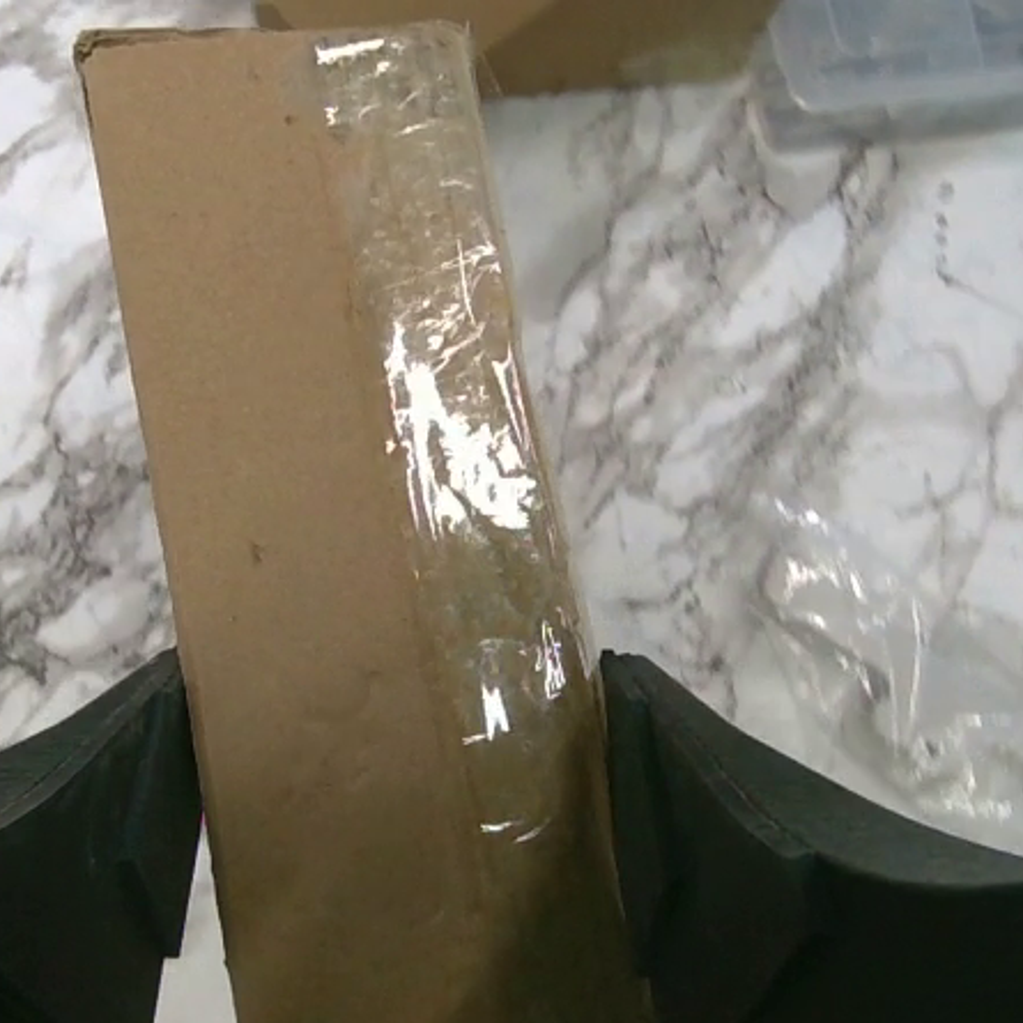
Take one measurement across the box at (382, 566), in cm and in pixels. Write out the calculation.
Actual span ≈ 6.0 cm
Edges: (173, 601), (561, 537)
Span in pixels = √((561 - 173)² + (601 - 537)²) = 393 px
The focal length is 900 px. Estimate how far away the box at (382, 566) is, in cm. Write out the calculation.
Distance from the camera = focal length × actual span / span in pixels = 900 × 6.0 / 393 = 13.7 cm
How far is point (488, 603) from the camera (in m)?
0.138
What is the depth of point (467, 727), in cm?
13.4
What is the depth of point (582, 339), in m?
0.335
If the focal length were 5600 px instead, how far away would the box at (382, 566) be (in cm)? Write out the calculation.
Distance from the camera = focal length × actual span / span in pixels = 5600 × 6.0 / 393 = 85.5 cm
